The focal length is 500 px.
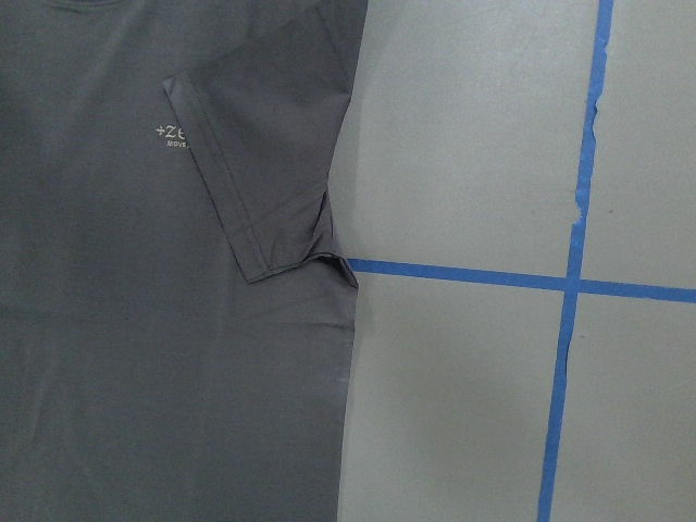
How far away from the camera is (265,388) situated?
1.326 ft

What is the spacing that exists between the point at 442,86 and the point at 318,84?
0.09 m

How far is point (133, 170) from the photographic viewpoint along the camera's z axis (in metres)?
0.41

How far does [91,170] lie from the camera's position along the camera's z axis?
411mm

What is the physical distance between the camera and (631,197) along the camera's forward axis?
0.37 meters

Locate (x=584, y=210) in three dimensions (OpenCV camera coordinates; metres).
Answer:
(0.174, -0.036, 0.372)

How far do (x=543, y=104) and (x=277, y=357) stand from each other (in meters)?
0.28

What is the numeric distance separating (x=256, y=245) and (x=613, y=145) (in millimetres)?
278

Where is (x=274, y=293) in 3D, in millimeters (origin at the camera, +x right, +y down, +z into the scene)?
(-59, 27, 399)

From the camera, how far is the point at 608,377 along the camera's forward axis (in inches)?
14.79

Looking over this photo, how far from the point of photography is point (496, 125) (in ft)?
1.24

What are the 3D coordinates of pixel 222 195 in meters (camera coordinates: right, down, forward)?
(-0.101, -0.051, 0.399)

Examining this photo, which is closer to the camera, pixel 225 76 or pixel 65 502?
pixel 225 76

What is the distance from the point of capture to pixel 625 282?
1.218 ft

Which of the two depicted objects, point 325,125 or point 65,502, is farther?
point 65,502

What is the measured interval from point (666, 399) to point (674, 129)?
0.650 ft

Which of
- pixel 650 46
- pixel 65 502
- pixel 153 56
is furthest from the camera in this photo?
pixel 65 502

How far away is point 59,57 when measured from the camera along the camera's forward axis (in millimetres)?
410

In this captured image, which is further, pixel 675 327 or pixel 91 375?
pixel 91 375

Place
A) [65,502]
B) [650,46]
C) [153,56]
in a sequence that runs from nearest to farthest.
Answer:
1. [650,46]
2. [153,56]
3. [65,502]

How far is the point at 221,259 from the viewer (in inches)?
15.83

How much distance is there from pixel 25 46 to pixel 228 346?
0.983 feet

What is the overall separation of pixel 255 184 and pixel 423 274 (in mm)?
149
